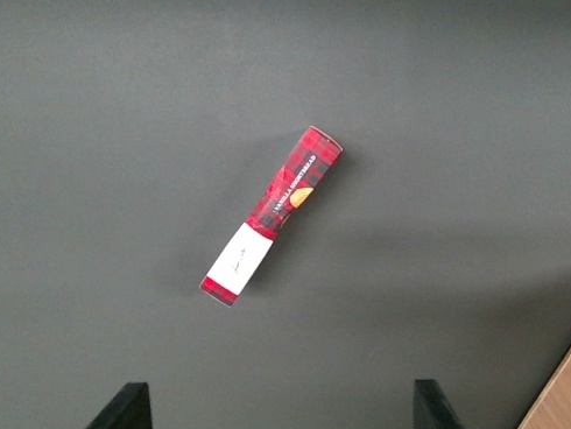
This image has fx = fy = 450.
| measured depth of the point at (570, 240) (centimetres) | 54.8 |
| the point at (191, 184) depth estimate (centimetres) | 55.6 |
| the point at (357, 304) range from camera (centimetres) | 57.6 |
